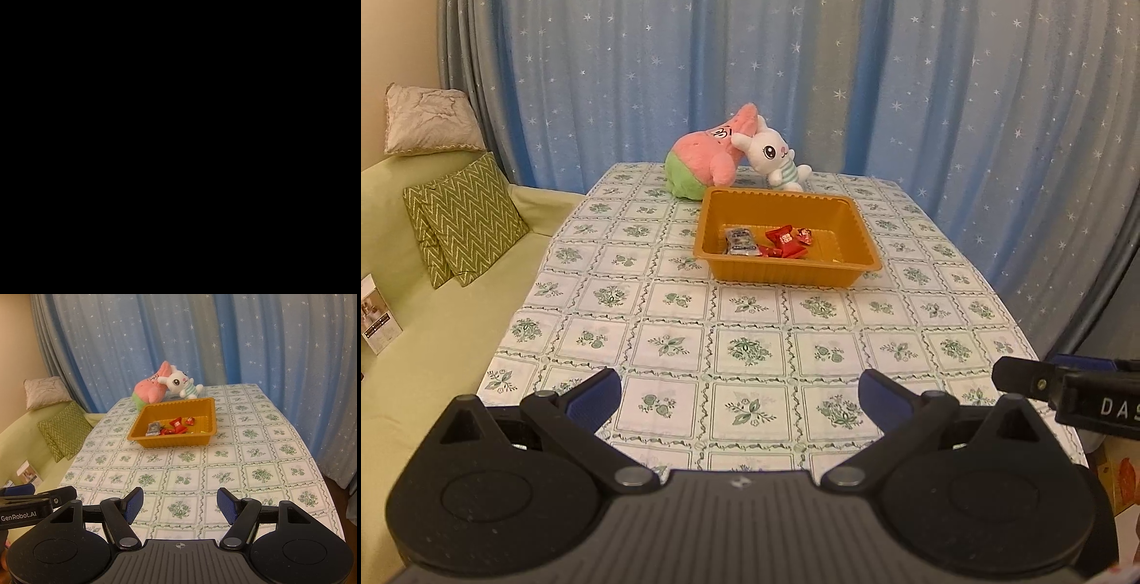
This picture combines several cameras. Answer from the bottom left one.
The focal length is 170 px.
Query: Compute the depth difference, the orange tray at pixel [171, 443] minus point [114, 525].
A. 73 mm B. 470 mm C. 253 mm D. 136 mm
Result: B.
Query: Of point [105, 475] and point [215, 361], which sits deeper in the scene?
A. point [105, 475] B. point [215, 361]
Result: B.
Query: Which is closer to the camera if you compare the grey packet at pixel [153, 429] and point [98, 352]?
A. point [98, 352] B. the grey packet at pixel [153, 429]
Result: B.
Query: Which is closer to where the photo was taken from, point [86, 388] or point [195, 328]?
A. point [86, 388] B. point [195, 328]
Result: B.
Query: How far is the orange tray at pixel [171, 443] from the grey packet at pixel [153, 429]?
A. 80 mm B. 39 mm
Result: A.
